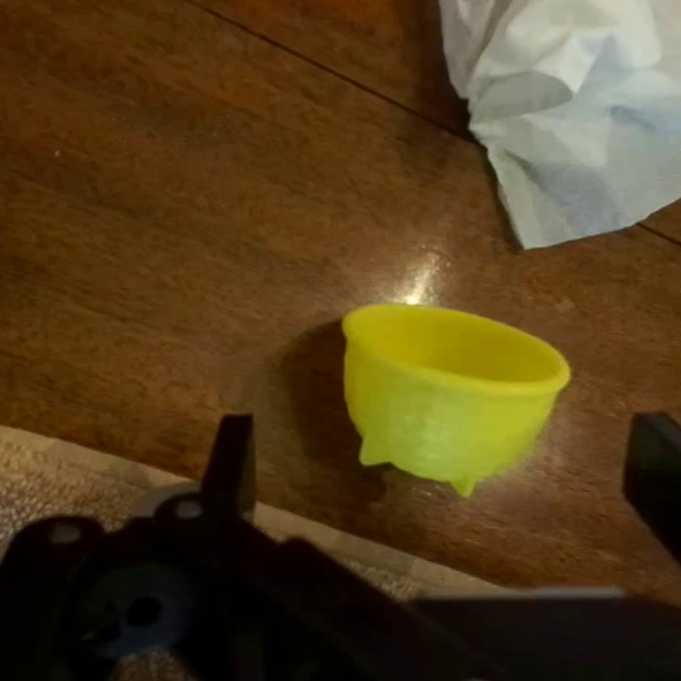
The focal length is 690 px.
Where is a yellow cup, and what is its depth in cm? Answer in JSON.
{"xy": [454, 381], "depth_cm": 15.7}
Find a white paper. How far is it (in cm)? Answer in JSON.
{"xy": [635, 96], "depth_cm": 22.6}
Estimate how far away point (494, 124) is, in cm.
22.8
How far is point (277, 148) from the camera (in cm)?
21.7
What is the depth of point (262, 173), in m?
0.214
